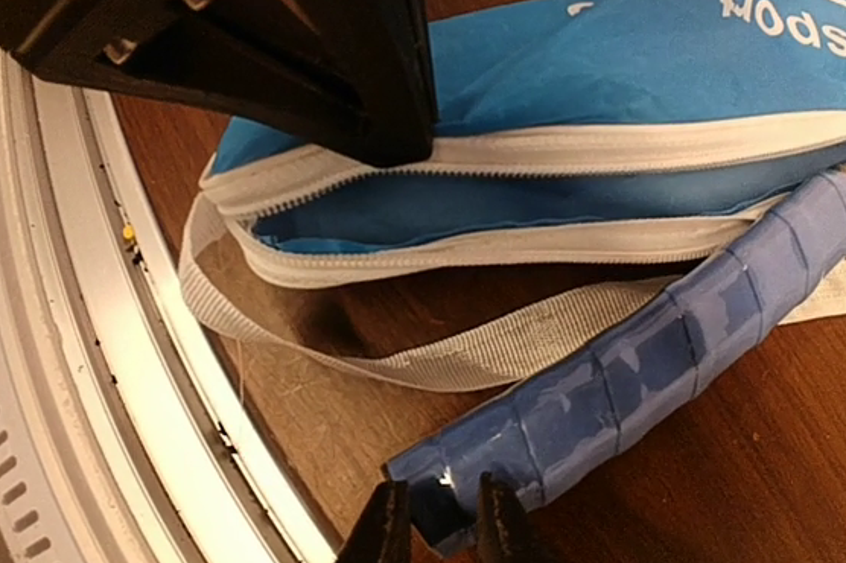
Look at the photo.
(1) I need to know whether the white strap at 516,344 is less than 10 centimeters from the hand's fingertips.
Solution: yep
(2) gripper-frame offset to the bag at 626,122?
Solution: right 4.3 centimeters, up 6.4 centimeters and forward 5.2 centimeters
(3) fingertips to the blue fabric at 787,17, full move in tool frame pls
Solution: right 10.9 centimeters, up 9.6 centimeters and forward 8.0 centimeters
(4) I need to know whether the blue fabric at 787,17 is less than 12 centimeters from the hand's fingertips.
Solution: nope
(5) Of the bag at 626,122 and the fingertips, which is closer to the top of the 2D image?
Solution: the bag at 626,122
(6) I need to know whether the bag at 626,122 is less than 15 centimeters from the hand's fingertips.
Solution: yep
